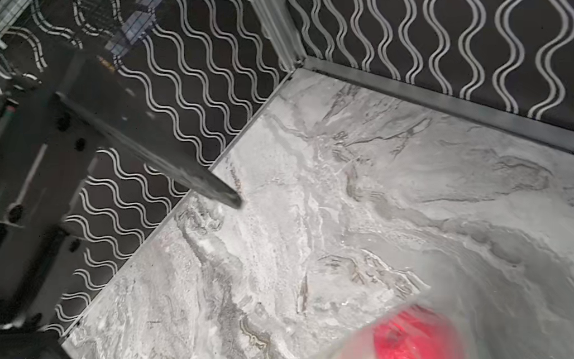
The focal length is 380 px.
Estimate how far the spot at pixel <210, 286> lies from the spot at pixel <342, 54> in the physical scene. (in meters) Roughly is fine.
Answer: 0.43 meters
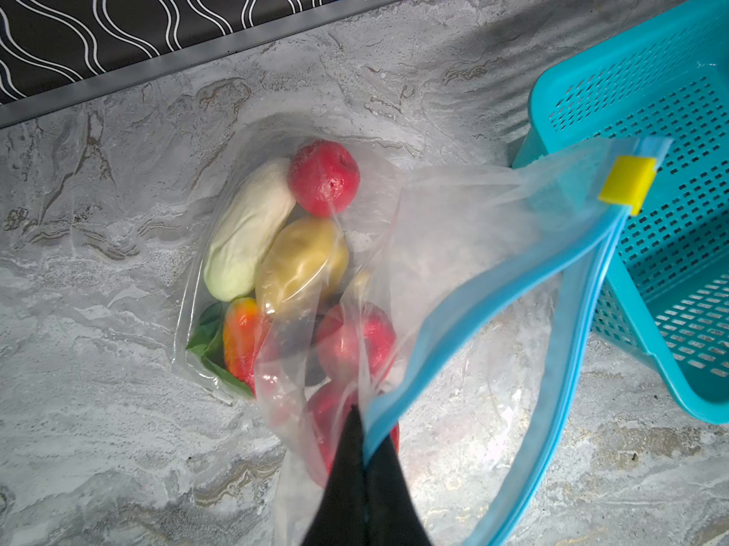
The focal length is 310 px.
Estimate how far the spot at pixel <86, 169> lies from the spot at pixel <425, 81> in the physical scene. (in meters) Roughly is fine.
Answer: 0.35 meters
